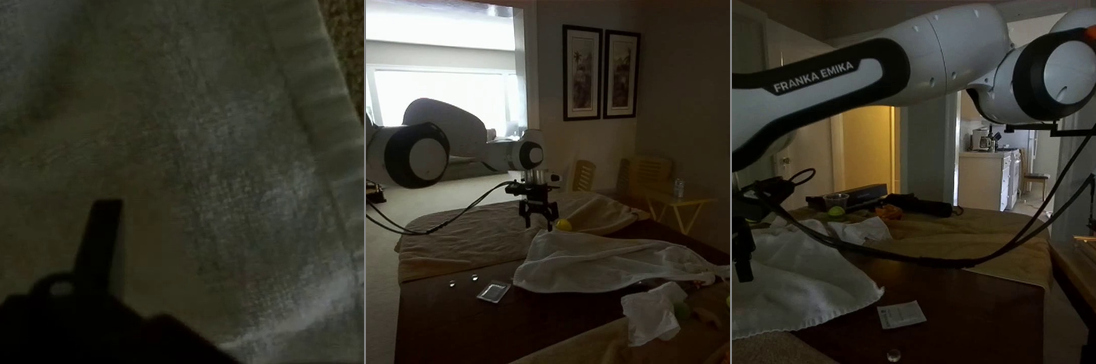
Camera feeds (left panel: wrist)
- the white cloth near (x=33, y=106) z-depth: 21.6 cm
- the spot at (x=51, y=214) depth estimate: 23.3 cm
- the hem near (x=318, y=86) to the white cloth near (x=33, y=106) straight line: 9.4 cm
- the hem near (x=318, y=86) z-depth: 20.8 cm
- Euclidean the spot at (x=293, y=60)–the spot at (x=43, y=75): 8.2 cm
